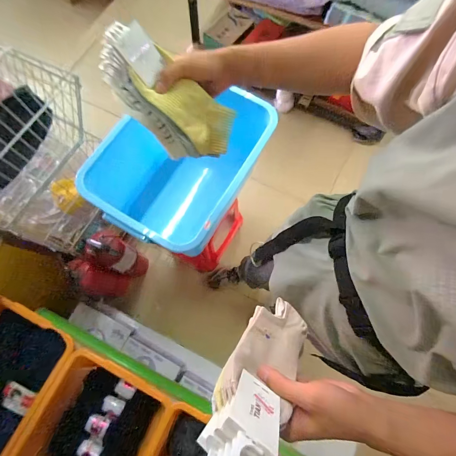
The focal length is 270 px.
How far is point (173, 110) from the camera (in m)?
0.393
